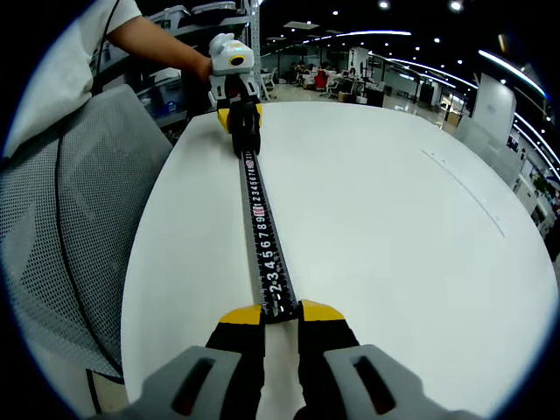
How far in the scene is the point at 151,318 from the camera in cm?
11.1

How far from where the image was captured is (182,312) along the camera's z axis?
0.392 ft

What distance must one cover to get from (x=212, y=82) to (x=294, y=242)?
0.329 meters

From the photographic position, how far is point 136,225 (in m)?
0.209

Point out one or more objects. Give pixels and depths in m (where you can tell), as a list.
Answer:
- grey mesh chair (71, 201)
- blade (261, 237): 0.163 m
- case (238, 118): 0.252 m

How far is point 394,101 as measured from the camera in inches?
150.82

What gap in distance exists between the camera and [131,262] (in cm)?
14.7

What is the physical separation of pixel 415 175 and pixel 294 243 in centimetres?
26.0

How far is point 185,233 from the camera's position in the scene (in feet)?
0.582

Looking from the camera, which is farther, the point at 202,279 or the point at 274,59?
the point at 274,59

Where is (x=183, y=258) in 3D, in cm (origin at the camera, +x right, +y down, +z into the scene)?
(-9.5, 4.0, 15.6)

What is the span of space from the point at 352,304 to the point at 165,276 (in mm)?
165

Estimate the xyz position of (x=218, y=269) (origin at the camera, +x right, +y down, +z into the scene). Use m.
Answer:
(-0.056, 0.046, 0.150)

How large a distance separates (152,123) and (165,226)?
277mm

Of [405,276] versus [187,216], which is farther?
[187,216]

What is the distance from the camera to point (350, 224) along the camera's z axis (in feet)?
0.607

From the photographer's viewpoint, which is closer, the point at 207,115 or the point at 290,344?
the point at 290,344

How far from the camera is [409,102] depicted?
409.9 centimetres
